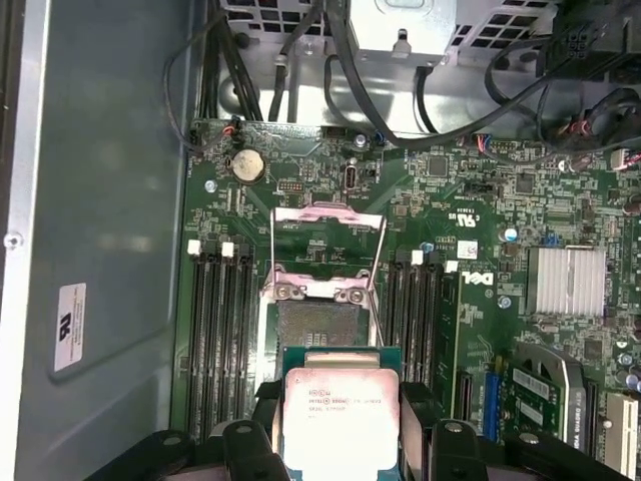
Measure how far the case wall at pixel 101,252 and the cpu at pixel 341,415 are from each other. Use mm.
117 millimetres.

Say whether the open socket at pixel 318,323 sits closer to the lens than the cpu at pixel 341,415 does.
No.

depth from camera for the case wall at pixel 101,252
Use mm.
165 millimetres.

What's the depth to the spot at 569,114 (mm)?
276 millimetres.

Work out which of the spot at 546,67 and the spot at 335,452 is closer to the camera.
The spot at 335,452.

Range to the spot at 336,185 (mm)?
259 millimetres.

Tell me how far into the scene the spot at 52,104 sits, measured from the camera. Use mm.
113 millimetres.

